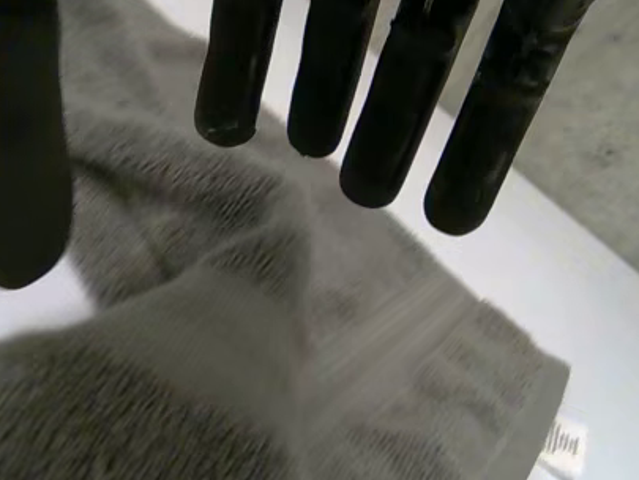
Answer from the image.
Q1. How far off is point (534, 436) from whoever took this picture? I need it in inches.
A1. Maybe 12.6 inches.

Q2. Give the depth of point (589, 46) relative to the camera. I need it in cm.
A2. Its depth is about 69.4 centimetres.

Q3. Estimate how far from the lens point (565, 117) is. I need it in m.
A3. I'd estimate 0.718 metres.

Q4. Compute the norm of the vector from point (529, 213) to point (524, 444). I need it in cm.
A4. That's roughly 37.7 centimetres.

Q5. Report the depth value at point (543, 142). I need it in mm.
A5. Depth: 735 millimetres.

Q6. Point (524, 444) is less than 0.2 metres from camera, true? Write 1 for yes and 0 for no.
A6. 0

